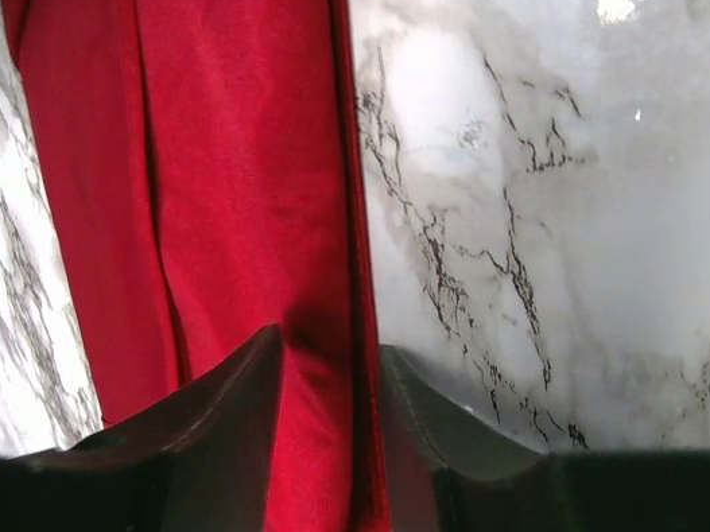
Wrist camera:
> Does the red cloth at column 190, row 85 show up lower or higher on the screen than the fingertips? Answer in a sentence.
The red cloth at column 190, row 85 is higher in the frame.
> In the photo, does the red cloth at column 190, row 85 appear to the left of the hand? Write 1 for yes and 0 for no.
1
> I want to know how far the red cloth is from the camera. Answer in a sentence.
It's roughly 16.5 cm from the lens.
